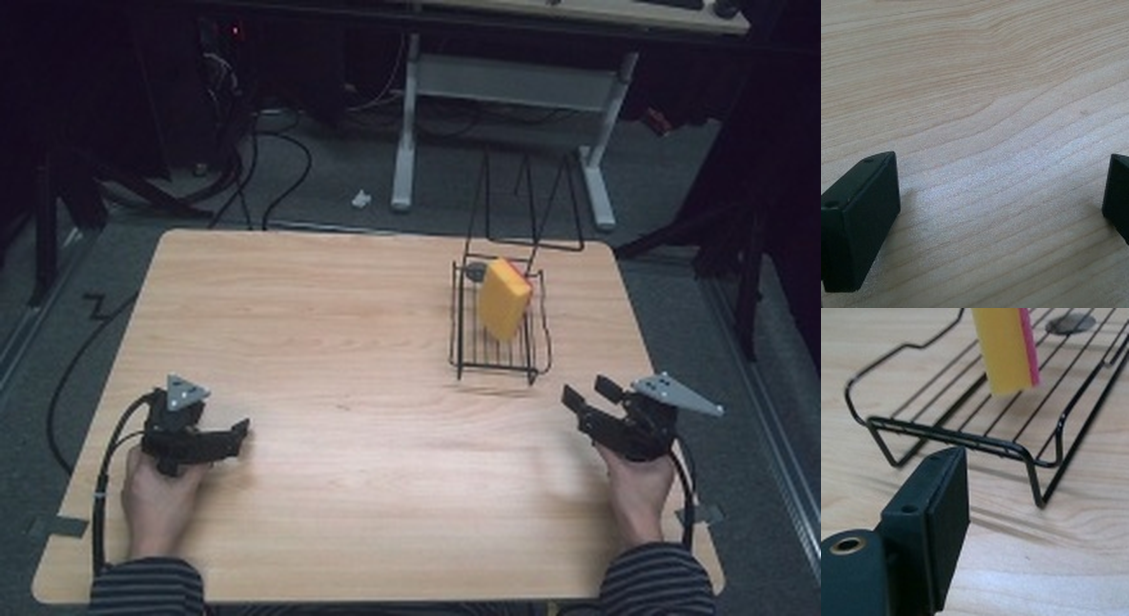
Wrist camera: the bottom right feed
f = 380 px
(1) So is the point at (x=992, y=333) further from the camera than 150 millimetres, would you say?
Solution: yes
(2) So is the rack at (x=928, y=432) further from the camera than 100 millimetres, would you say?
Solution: yes
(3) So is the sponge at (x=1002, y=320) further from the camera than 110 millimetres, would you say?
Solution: yes
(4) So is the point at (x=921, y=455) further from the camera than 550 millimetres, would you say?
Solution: no
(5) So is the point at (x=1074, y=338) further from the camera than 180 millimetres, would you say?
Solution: yes
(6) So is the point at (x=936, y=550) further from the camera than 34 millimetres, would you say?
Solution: yes
